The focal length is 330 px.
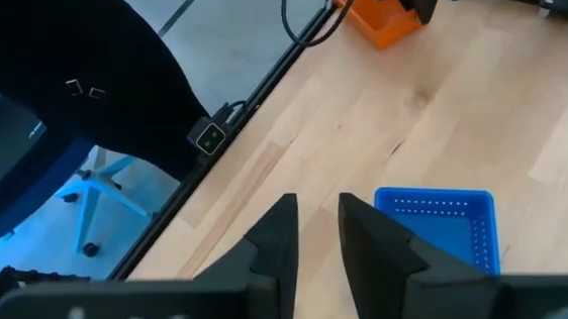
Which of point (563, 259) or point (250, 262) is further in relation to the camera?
point (563, 259)

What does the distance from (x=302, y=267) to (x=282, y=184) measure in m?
0.12

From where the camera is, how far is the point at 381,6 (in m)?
0.55

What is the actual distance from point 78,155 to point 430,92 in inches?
42.16

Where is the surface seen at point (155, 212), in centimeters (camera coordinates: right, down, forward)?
(-56.1, 23.1, 142.7)

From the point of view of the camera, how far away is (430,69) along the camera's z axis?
473 millimetres

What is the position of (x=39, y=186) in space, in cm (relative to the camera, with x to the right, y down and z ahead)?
(-76.2, 8.4, 102.0)

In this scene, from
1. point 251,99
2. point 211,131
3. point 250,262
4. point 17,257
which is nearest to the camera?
point 250,262

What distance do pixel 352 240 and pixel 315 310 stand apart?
0.34m

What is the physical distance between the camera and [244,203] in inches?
19.34

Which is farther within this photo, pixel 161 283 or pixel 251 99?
pixel 251 99

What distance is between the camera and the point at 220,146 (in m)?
0.54

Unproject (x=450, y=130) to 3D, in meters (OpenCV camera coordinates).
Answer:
(0.220, -0.038, 0.426)

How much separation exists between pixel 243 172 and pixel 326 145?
138 mm

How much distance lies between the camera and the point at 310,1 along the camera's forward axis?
1.86 m

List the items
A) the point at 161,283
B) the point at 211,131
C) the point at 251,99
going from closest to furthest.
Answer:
the point at 161,283 < the point at 211,131 < the point at 251,99

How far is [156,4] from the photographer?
7.704ft

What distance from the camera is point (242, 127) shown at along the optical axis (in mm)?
554

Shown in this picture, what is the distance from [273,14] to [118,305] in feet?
6.86

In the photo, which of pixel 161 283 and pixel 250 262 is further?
pixel 250 262

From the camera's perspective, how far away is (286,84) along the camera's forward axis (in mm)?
557

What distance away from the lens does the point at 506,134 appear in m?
0.40

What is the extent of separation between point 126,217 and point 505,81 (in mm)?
1482
